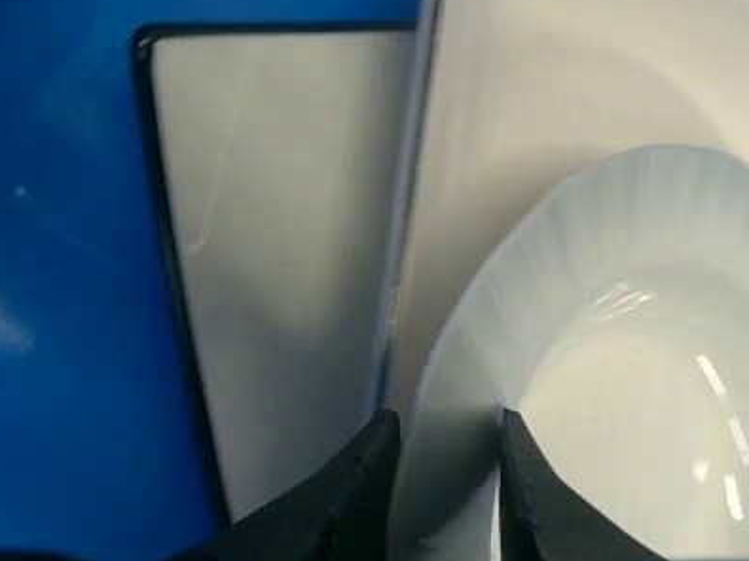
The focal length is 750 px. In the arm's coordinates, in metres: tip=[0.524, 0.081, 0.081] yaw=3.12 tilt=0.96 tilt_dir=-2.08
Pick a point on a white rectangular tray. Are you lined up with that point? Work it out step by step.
White rectangular tray: pixel (590, 52)
Where the gripper would land if lowered straight down: (445, 425)
Offset right in the image ≈ 0.048 m
Offset up in the image ≈ 0.085 m
Image right, in the arm's axes = (cos(yaw), sin(yaw)) = (cos(3.12), sin(3.12)) = (-1.000, 0.022)
Image up, in the arm's axes = (-sin(yaw), cos(yaw)) = (-0.022, -1.000)
Move = offset right · image right + offset up · image up = 0.048 · (-1.000, 0.022) + 0.085 · (-0.022, -1.000) = (-0.050, -0.084) m
Goal = tip + move = (0.524, 0.081) + (-0.050, -0.084) = (0.474, -0.003) m
Distance to move = √((-0.050)² + (-0.084)²) = 0.098 m
Lined up (within 0.02 m)? 0.098 ≥ 0.02, so no
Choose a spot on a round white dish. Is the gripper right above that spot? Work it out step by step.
Round white dish: pixel (687, 374)
Where the gripper would land if lowered straight down: (445, 425)
Offset right in the image ≈ 0.081 m
Offset up in the image ≈ 0.005 m
Image right, in the arm's axes = (cos(yaw), sin(yaw)) = (cos(3.12), sin(3.12)) = (-1.000, 0.022)
Image up, in the arm's axes = (-sin(yaw), cos(yaw)) = (-0.022, -1.000)
Move = offset right · image right + offset up · image up = 0.081 · (-1.000, 0.022) + 0.005 · (-0.022, -1.000) = (-0.081, -0.003) m
Goal = tip + move = (0.524, 0.081) + (-0.081, -0.003) = (0.443, 0.078) m
Distance to move = √((-0.081)² + (-0.003)²) = 0.081 m
Lined up (within 0.02 m)? 0.081 ≥ 0.02, so no
